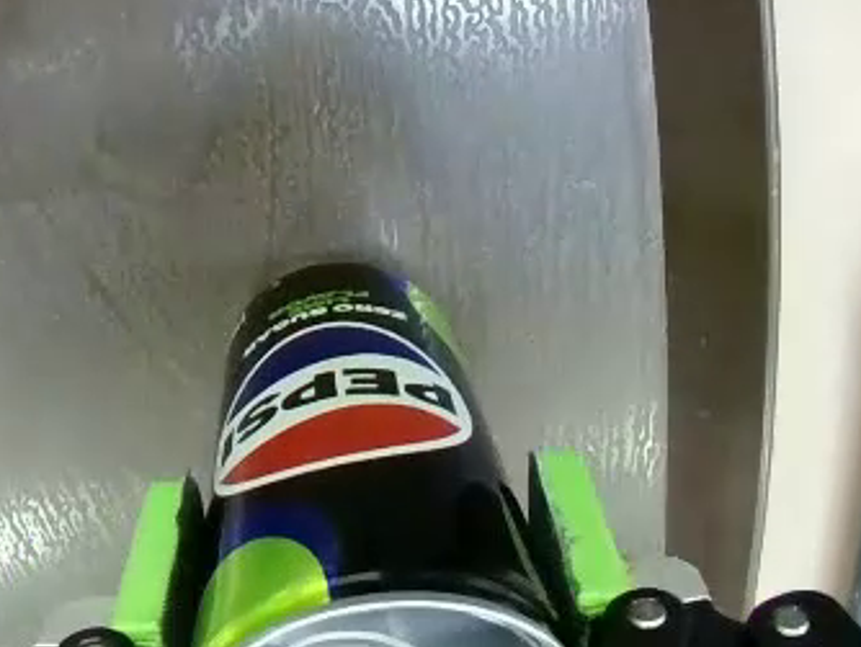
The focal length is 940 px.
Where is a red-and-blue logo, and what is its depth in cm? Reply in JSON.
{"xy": [346, 393], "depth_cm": 14.3}
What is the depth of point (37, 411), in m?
0.220
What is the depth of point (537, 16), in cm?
19.4
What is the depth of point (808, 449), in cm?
23.6
